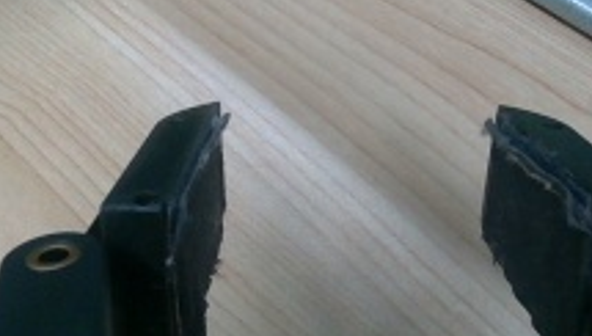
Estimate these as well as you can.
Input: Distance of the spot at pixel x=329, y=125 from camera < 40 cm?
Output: yes
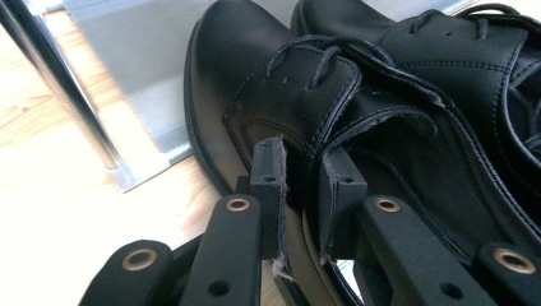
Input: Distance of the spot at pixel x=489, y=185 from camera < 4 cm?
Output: no
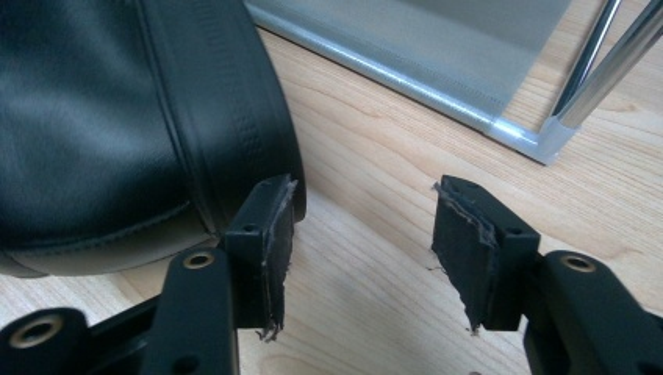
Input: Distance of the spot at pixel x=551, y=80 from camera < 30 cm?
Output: yes
